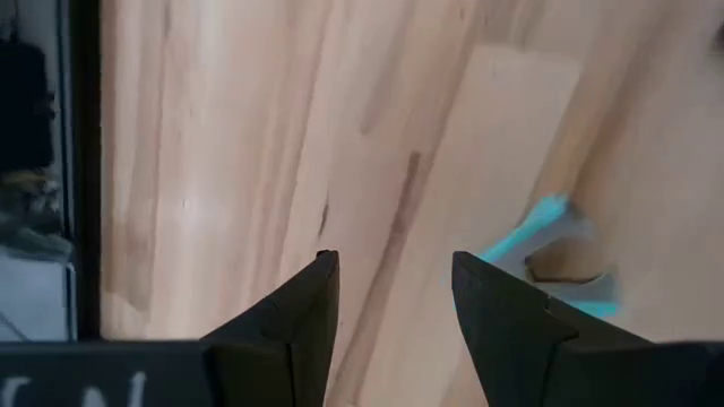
how far away is pixel column 382, row 95 from the camera in this shot
approx. 6.9 inches
Is the distance from the camera to pixel column 668, row 174 greater than the distance to pixel column 475, row 317?
yes
Guess how far pixel column 429, row 163 is from the lens.
approx. 6.7 inches
Depth of pixel column 591, row 280 from the viewer?
approx. 5.9 inches
Which has more distance from the camera: pixel column 379, row 214 or pixel column 483, row 50?
pixel column 379, row 214
